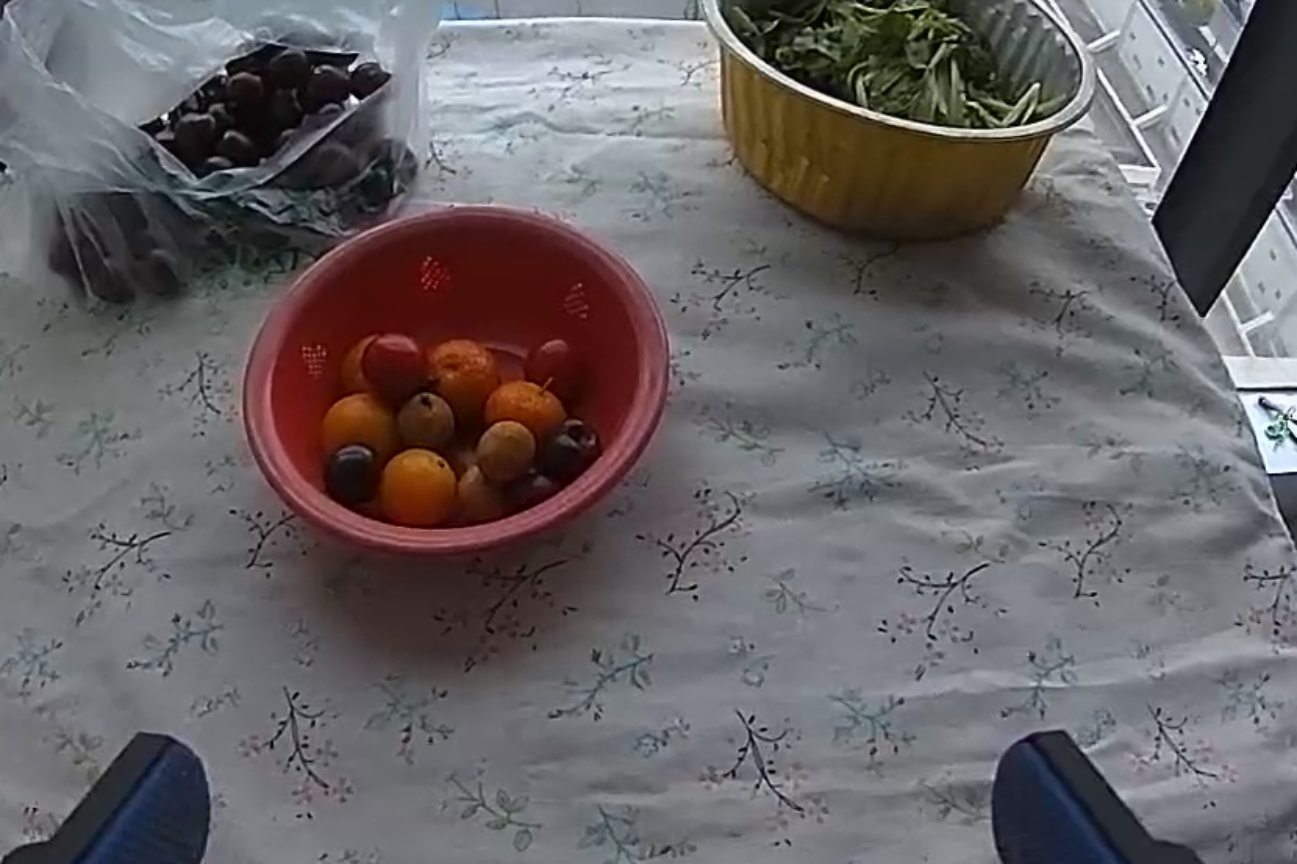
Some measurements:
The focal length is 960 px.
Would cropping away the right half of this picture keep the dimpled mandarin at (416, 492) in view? Yes
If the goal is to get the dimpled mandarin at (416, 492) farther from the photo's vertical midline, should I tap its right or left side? Right
